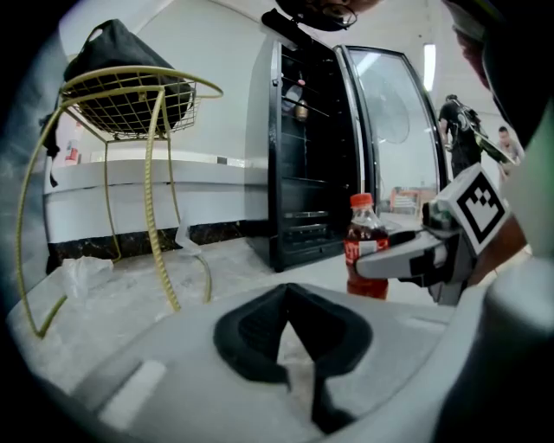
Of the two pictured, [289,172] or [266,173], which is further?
[289,172]

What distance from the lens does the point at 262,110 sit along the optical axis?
0.36 metres

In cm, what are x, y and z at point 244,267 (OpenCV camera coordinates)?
(-11.3, 15.2, 38.6)

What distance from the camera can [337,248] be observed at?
447 mm

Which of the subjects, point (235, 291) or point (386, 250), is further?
point (235, 291)

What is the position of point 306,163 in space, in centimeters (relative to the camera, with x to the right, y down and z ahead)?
(15.0, -32.0, 71.3)

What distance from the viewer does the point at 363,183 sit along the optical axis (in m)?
0.47

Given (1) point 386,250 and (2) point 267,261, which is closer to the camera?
(1) point 386,250

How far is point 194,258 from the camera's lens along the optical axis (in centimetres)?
42.7

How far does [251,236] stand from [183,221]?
27.1cm

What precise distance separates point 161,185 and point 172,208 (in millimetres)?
113

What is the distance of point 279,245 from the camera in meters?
0.34

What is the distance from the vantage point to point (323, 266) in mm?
395

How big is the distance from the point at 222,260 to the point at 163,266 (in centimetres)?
32.2

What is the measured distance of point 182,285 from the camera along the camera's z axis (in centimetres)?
26.7

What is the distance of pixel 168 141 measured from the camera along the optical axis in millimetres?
324

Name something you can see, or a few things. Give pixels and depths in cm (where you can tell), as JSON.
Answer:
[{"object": "black fridge", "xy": [311, 156], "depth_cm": 67.6}, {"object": "bottle", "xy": [365, 251], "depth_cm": 14.0}, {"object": "gold wire chair", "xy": [130, 112]}]

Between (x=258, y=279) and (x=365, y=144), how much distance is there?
58.6cm
